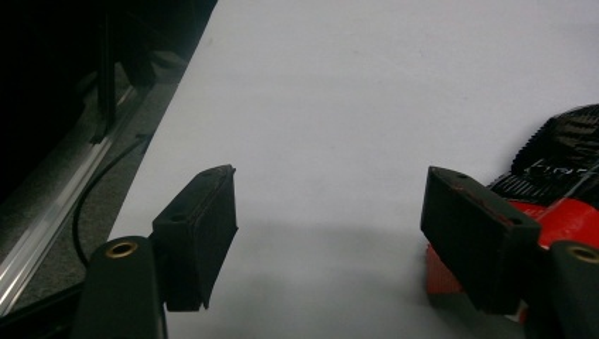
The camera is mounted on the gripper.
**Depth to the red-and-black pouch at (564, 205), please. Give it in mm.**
It's about 97 millimeters away.

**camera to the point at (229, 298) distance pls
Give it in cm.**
About 10.9 centimeters from the camera.

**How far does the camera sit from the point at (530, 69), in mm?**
206 millimeters from the camera.

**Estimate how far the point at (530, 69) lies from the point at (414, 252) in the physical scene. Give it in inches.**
Looks like 6.8 inches.

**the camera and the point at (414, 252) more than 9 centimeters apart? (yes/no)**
yes

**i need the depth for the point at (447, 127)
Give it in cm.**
I'd say 16.8 centimeters.

